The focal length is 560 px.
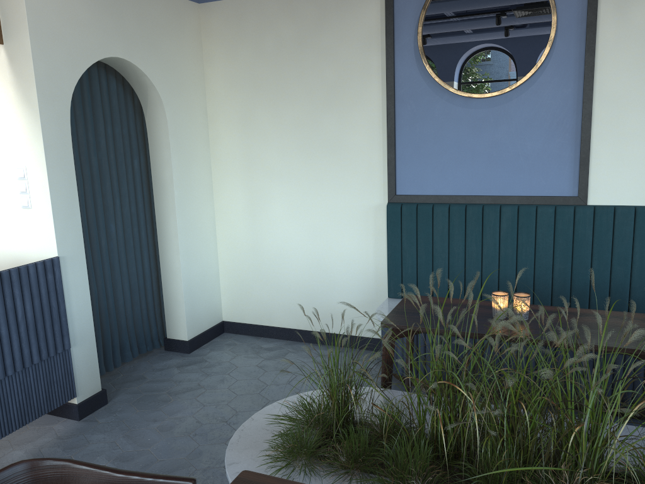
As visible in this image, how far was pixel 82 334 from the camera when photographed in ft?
11.2

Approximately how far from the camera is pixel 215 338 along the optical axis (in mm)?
4690

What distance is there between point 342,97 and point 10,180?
2.22 metres

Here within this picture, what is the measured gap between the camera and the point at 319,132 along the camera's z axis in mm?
4151

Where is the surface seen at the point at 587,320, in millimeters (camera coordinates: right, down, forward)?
(1235, 366, 2605)

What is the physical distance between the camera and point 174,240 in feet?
13.9

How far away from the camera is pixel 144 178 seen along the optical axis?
168 inches

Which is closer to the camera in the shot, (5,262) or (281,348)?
(5,262)

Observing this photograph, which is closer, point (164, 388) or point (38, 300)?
point (38, 300)

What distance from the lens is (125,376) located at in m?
4.00

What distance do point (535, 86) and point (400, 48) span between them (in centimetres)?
92

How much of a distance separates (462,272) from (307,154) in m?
1.44

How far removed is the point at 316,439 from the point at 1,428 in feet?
6.25

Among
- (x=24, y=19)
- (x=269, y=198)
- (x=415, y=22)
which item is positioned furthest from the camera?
(x=269, y=198)

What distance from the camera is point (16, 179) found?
323 centimetres

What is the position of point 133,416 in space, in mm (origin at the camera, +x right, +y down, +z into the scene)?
(-1160, 1067, 3423)

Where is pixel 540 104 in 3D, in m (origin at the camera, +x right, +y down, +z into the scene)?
(1.37, -0.87, 3.53)

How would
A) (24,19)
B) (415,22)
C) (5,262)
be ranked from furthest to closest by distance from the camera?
(415,22) → (5,262) → (24,19)

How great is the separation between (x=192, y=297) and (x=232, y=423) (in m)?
1.39

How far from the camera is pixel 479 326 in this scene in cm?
258

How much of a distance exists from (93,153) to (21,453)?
1.93 m

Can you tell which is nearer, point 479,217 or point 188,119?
point 479,217

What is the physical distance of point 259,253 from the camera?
4.56m
